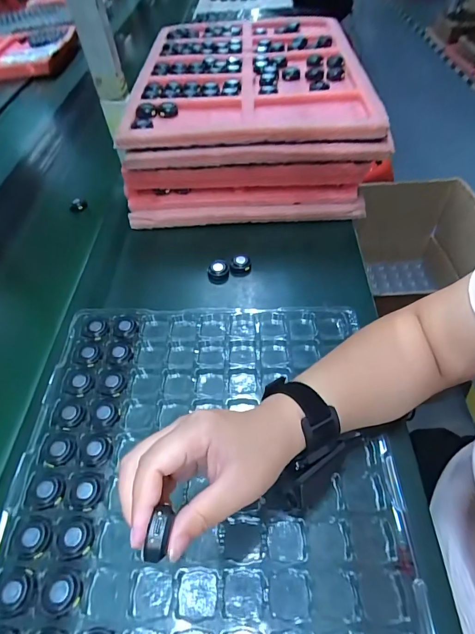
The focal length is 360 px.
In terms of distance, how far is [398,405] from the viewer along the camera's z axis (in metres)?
0.351

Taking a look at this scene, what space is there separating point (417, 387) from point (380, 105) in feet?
1.290

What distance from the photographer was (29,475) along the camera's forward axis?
1.129 ft

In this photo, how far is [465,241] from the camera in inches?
44.67

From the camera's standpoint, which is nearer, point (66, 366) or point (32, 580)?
point (32, 580)

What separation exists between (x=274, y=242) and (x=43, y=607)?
1.674ft

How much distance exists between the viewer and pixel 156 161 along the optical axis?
51.8 cm

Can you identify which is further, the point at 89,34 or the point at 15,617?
the point at 89,34

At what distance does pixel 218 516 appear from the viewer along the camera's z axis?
0.220 meters

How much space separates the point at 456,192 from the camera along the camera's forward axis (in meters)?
1.000

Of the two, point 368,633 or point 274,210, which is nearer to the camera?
point 368,633

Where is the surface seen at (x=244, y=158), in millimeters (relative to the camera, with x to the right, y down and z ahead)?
(10, -224, 516)

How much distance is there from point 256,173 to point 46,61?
39.57 inches

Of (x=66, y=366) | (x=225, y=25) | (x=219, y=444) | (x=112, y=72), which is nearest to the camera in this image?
(x=219, y=444)

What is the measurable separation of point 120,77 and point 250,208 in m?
0.317

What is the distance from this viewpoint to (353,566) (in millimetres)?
297

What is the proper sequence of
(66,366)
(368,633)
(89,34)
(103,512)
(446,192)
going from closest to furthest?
1. (368,633)
2. (103,512)
3. (66,366)
4. (89,34)
5. (446,192)

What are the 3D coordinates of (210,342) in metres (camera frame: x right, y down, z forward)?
(-0.032, 0.031, 0.440)

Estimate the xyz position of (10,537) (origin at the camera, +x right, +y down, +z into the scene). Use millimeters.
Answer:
(-195, 189, 312)

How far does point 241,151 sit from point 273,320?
24.5 cm

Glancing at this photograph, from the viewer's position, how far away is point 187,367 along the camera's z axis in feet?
1.377

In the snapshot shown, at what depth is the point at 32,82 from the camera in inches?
46.68

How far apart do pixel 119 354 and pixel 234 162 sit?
1.024 feet
